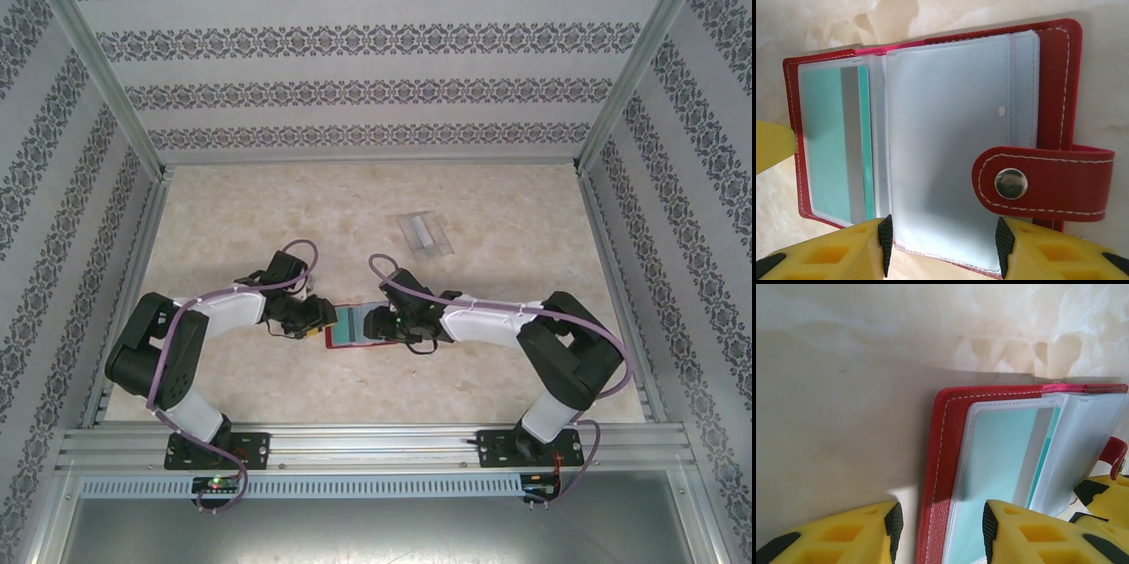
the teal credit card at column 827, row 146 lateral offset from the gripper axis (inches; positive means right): -3
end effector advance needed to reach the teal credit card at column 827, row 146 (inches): 2
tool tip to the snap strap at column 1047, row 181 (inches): 2
